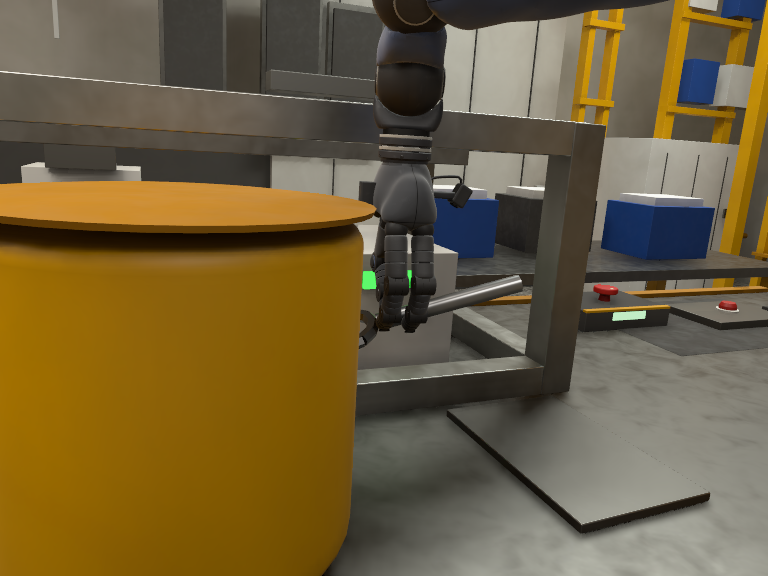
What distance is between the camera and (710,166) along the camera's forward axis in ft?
15.72

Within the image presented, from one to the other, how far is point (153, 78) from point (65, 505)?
16.014 feet

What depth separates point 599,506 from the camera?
2.206 feet

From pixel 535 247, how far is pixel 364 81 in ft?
5.88

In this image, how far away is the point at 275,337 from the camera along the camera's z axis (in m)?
0.43

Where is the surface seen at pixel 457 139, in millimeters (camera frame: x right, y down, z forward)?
(105, -212, 843)

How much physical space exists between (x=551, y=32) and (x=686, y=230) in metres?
3.01

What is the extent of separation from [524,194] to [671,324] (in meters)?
1.54

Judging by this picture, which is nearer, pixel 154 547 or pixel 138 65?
pixel 154 547

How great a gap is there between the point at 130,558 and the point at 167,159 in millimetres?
4382

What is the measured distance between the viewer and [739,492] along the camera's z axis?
29.20 inches

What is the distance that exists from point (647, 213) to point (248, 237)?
111.14 inches

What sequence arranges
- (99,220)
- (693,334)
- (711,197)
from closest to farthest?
(99,220), (693,334), (711,197)

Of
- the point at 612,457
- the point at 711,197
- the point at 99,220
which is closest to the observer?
the point at 99,220

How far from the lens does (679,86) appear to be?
5.17 metres

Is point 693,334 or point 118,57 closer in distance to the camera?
point 693,334

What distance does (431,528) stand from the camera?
63.5cm

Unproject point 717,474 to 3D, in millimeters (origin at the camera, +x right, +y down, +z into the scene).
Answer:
(442, 247, 782)

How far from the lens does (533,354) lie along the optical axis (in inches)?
40.36

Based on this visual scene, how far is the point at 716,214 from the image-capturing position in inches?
194.43

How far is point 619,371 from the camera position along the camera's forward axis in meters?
1.15

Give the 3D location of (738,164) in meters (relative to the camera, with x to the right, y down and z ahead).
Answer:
(2.676, -0.932, 4.455)

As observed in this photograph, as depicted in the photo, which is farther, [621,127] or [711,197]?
[621,127]
